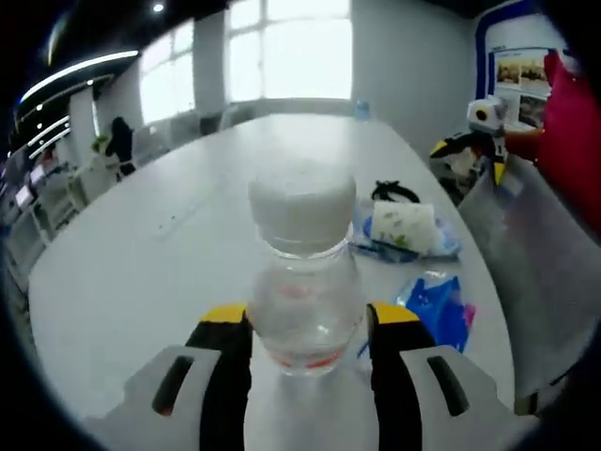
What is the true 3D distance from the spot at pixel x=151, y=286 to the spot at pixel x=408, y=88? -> 258.3cm
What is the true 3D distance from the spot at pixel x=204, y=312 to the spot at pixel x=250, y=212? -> 20.4cm
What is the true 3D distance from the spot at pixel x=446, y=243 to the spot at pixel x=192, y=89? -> 358.3cm
